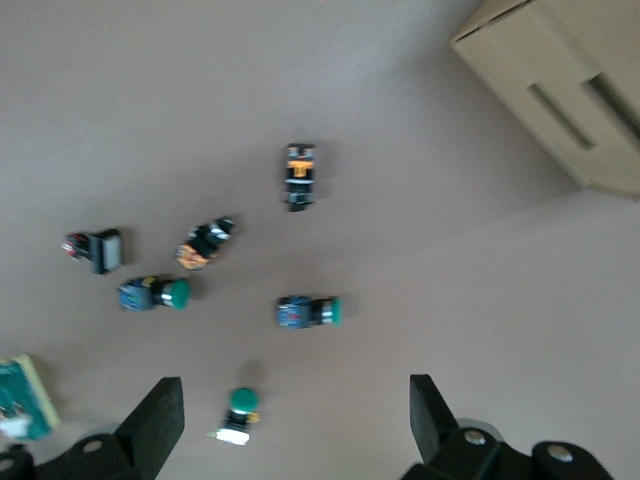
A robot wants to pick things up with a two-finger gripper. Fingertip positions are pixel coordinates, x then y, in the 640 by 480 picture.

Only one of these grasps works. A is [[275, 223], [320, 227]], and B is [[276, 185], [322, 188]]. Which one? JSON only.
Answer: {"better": "B", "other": "misses"}

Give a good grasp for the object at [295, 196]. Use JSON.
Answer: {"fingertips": [[278, 177], [321, 178]]}

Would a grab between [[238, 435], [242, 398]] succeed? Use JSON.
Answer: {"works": false, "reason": "finger_hits_object"}

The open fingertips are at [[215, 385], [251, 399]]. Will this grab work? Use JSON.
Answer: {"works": false, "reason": "finger_hits_object"}

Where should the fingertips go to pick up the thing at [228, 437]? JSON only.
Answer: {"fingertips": [[217, 411], [263, 423]]}

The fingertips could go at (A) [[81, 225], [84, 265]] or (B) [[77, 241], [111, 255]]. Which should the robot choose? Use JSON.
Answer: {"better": "A", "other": "too_narrow"}

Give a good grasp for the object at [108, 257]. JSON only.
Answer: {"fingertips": [[61, 235], [125, 261]]}

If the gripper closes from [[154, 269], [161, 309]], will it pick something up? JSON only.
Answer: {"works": true}

